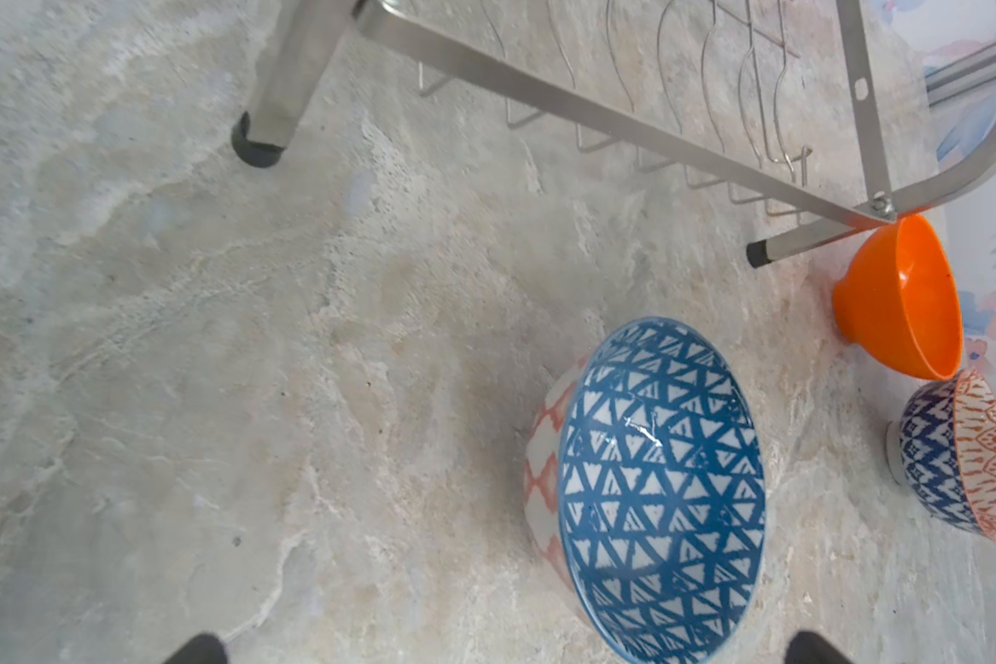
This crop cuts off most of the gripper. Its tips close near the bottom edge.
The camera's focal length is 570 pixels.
sideways offset the orange bowl at pixel (898, 312) vs gripper
right 25.4 centimetres
Along the line the hand is pointing, how far ahead of the fingertips does the orange bowl at pixel (898, 312) lie?
approximately 27.5 centimetres
